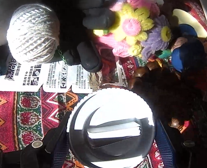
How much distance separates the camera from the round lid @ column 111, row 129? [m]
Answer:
0.098
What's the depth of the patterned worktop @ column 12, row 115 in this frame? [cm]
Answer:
12.7
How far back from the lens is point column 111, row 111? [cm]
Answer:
10.1
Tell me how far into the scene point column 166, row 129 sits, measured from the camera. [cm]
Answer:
8.2
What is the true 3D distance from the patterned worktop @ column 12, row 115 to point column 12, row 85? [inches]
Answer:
1.6
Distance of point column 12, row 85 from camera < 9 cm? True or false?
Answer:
false
